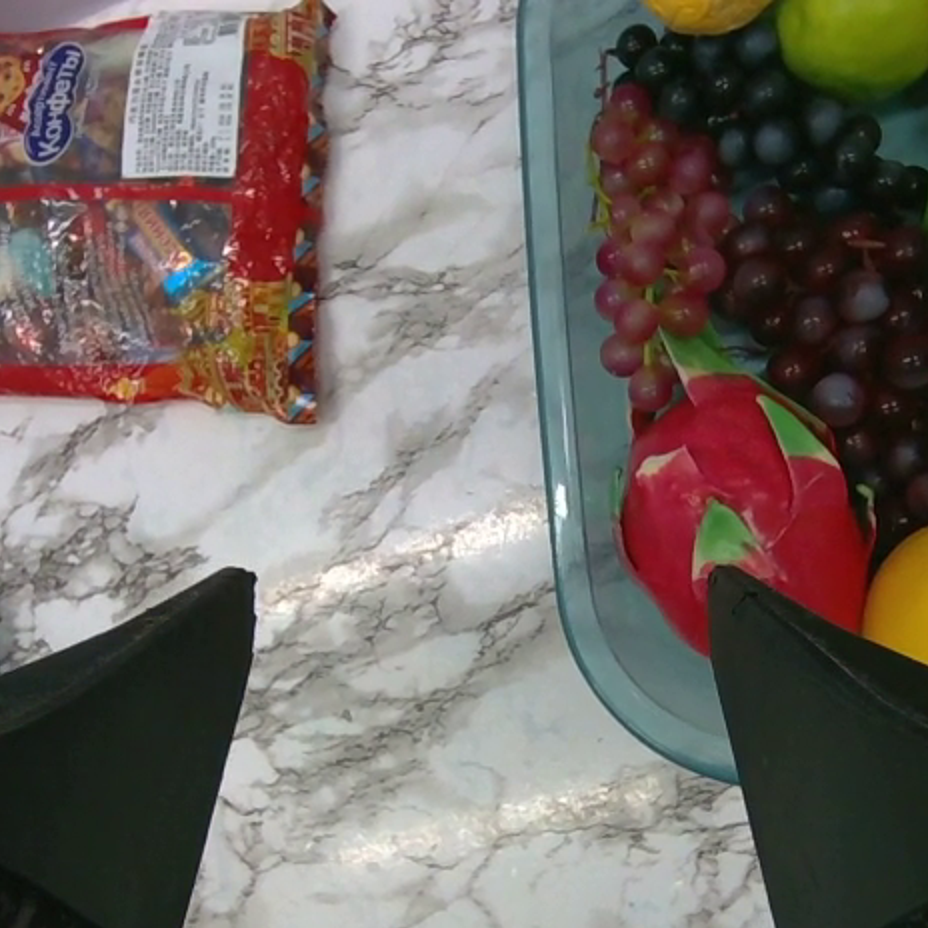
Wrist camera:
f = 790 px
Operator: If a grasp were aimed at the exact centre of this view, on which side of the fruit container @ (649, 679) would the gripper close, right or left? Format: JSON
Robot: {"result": "left"}
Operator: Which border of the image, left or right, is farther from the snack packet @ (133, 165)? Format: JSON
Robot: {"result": "right"}
